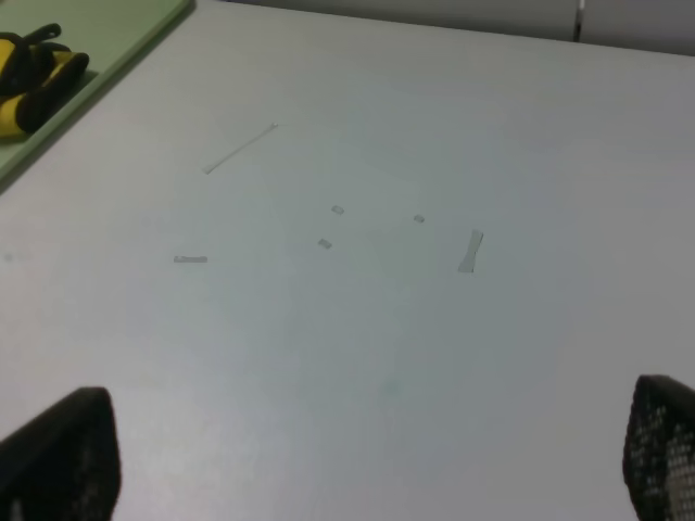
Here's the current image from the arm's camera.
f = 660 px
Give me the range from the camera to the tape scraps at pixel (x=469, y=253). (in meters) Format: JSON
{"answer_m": 0.47}
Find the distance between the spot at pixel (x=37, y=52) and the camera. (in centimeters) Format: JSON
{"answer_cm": 63}
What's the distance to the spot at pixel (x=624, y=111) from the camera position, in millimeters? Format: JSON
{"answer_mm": 555}
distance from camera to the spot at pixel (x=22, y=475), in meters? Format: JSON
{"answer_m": 0.08}
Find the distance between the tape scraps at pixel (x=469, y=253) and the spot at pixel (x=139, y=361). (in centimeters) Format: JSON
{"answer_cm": 24}
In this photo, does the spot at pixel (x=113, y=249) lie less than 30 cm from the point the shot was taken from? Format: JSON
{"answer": false}
